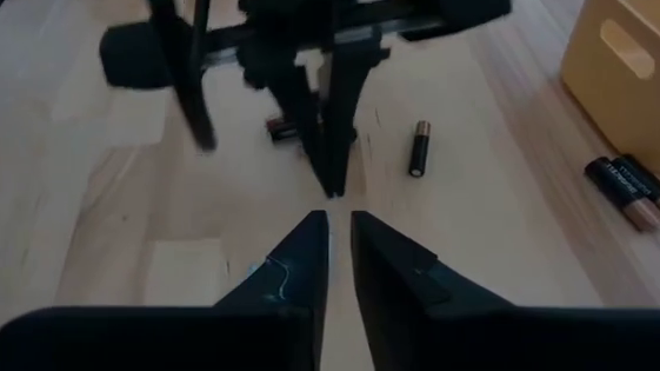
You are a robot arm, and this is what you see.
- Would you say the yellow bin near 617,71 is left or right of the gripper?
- right
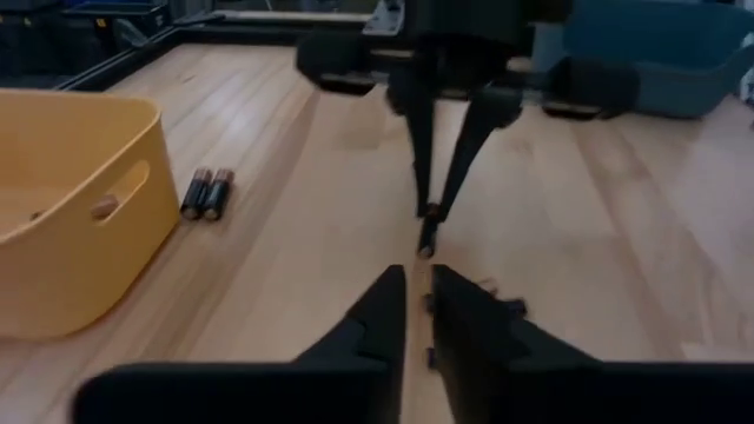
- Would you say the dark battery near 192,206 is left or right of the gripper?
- left
